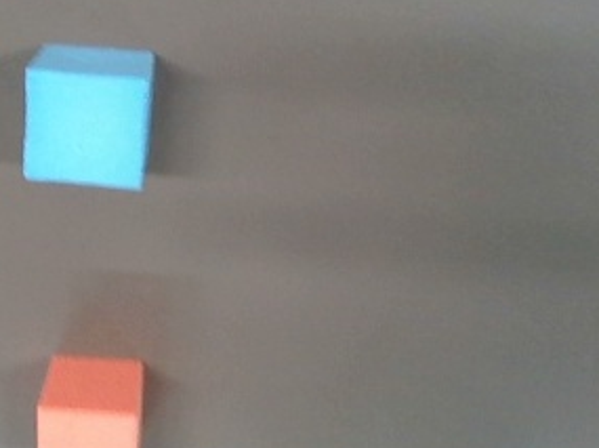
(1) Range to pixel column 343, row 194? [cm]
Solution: 50.1
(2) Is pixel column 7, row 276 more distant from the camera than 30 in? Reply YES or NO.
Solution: NO
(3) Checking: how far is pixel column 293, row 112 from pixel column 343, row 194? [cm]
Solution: 6.1
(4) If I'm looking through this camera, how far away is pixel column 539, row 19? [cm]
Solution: 47.1
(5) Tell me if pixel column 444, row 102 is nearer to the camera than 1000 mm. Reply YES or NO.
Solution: YES
